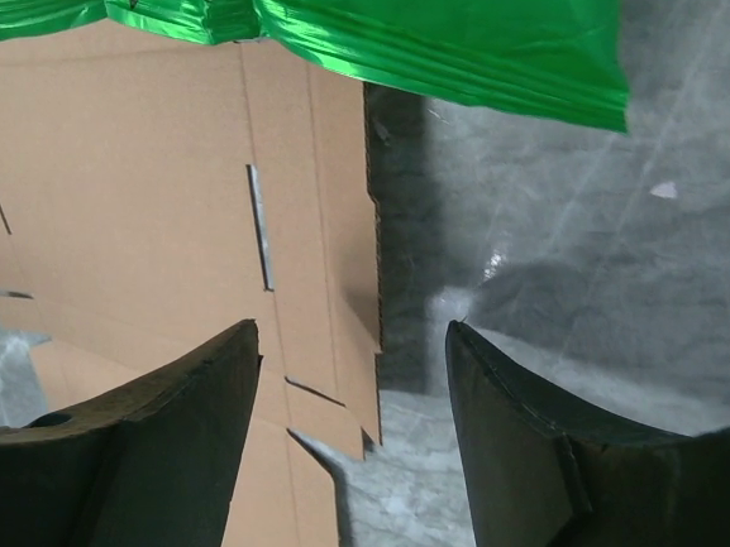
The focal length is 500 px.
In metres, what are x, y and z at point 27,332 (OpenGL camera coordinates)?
(-0.230, -0.041, -0.338)

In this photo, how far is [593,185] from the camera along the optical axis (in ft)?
0.406

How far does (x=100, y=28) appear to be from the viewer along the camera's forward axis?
7.48 inches

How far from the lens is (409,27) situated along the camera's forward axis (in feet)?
0.307

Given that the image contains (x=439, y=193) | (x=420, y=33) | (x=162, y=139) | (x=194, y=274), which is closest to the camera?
(x=420, y=33)

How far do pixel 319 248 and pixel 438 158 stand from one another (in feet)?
0.184

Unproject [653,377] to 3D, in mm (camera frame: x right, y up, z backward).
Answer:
(79, -28, -135)

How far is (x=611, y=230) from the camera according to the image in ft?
0.413

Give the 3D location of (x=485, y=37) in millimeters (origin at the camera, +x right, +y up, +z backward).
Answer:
(22, 44, -91)

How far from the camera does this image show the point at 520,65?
0.094 meters

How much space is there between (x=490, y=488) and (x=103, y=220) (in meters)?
0.218

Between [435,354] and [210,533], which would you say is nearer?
[210,533]

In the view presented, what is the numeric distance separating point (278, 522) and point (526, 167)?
0.226 metres

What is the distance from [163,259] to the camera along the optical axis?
0.225m

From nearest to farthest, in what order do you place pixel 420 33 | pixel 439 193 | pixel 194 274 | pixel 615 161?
1. pixel 420 33
2. pixel 615 161
3. pixel 439 193
4. pixel 194 274

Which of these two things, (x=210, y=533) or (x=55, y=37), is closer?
(x=210, y=533)

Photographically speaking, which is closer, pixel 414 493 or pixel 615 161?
pixel 615 161

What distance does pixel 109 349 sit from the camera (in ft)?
0.938

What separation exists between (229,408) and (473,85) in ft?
0.292

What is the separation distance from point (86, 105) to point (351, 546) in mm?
234

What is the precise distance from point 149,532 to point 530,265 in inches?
4.36

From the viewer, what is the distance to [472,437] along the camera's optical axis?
11.1 centimetres

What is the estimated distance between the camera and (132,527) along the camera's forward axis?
72 mm
